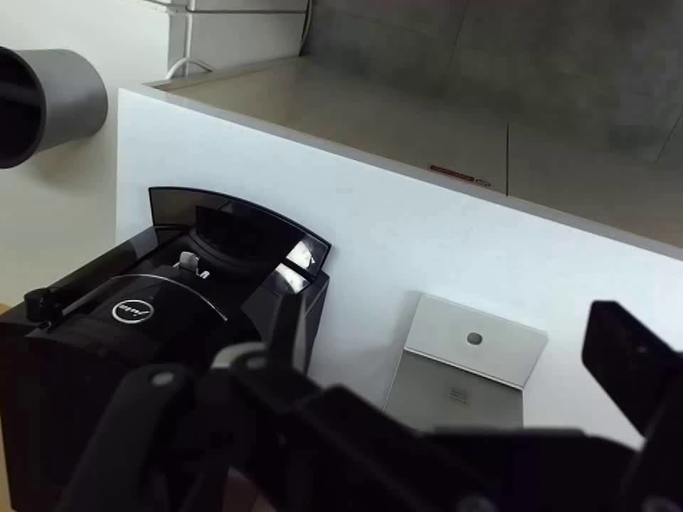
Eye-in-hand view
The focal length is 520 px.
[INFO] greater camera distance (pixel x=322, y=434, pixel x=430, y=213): pixel x=430, y=213
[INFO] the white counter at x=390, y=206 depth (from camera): 69.9 centimeters
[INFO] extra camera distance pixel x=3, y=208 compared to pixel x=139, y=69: 23.2 centimeters
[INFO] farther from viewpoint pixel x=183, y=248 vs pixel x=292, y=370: pixel x=183, y=248
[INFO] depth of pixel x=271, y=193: 73.9 centimeters
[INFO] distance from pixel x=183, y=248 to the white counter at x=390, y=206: 28.7 centimeters
